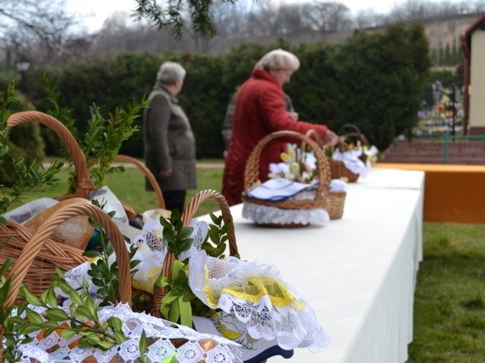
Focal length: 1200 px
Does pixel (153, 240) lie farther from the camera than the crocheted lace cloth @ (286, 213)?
nope

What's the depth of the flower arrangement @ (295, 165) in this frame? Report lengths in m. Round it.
3.4 metres

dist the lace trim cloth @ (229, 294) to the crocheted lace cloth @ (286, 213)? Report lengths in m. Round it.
1.6 metres

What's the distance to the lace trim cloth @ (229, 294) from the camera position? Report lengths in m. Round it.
1.8 metres

